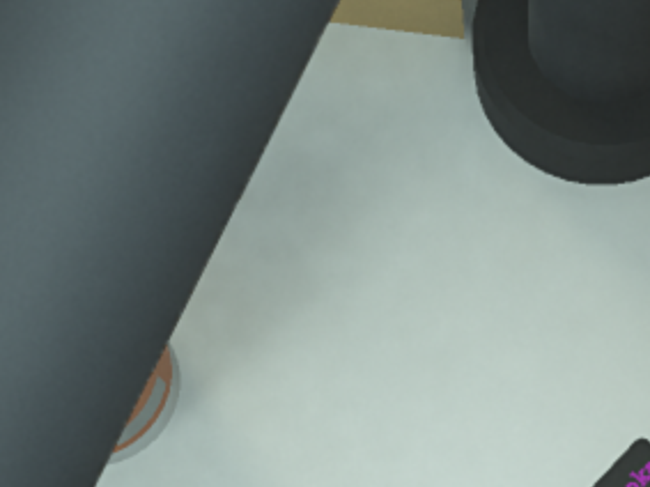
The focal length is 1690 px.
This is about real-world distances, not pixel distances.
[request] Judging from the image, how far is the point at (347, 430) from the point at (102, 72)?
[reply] Approx. 35.9 centimetres
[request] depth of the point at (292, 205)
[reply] Approx. 59.9 centimetres
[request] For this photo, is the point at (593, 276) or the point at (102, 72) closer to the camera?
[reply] The point at (102, 72)
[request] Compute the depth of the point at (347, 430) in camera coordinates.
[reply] Approx. 57.4 centimetres
